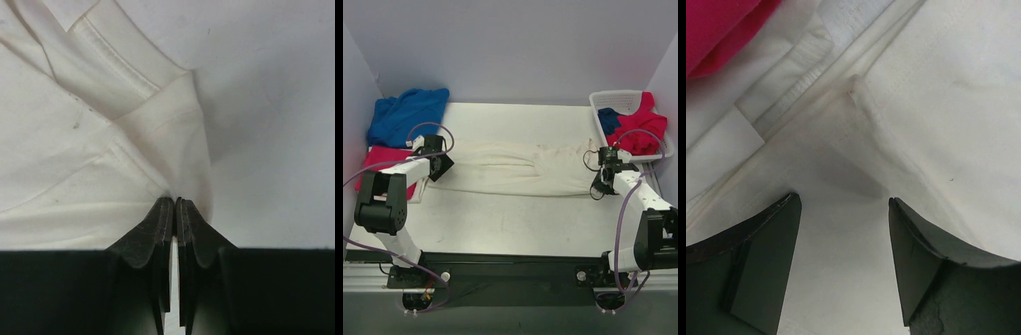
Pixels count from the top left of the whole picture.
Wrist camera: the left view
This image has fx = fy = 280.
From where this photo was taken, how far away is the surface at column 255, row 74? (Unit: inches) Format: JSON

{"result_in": 6.8}

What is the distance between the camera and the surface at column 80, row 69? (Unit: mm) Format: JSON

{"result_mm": 175}

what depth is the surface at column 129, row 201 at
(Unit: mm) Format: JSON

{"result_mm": 193}

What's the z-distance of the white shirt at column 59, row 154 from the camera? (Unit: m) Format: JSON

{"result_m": 0.186}

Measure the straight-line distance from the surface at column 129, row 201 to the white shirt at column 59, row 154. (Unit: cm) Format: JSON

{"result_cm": 5.7}

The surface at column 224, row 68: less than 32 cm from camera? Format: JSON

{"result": true}

